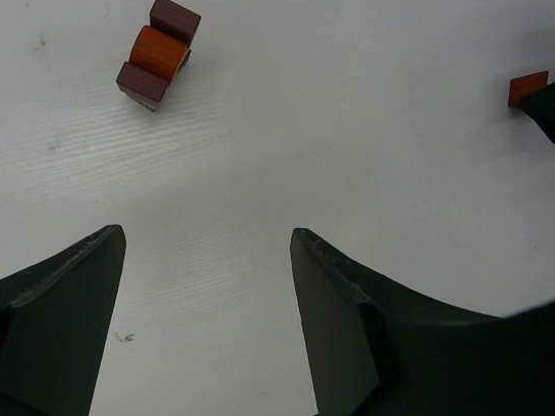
### If the maroon block seen at (172, 19) is struck on the side facing away from the reddish-brown block seen at (521, 85), which way does it get knocked from the camera's view, right or left?
Options: right | left
right

### Suppose the maroon block seen at (172, 19) and the reddish-brown block seen at (521, 85) swapped spots. In the image, which side of the reddish-brown block seen at (521, 85) would the maroon block seen at (172, 19) then be on: right or left?
Options: right | left
right

### If this scene were split into depth-ordered layers for compositing, would the layer for the reddish-brown block seen at (521, 85) sit above the layer for the maroon block seen at (172, 19)?
Options: no | yes
no

### Rotating the image by a full turn, which half holds the orange block seen at (158, 53), right or left?
Options: left | right
left

